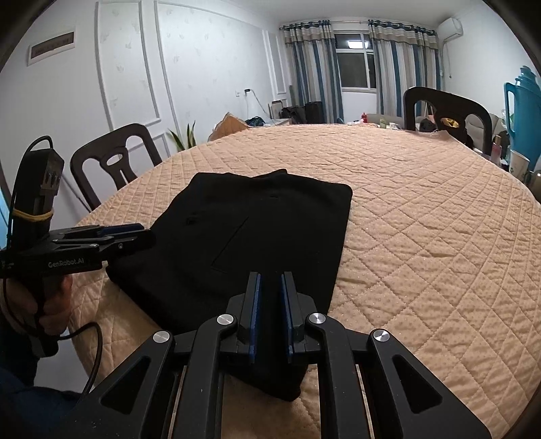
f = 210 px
| viewer distance to pixel (441,275) | 123 millimeters |
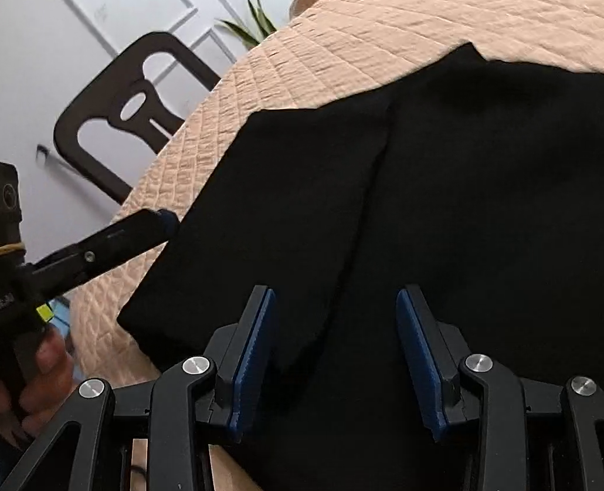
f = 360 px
| viewer distance to pixel (218,318) | 167 millimeters |
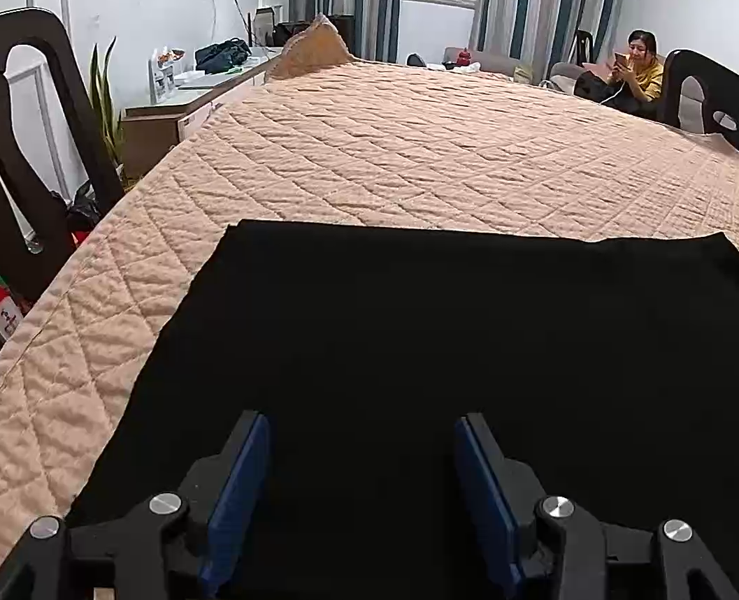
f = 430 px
| viewer distance to pixel (633,411) | 136 millimeters |
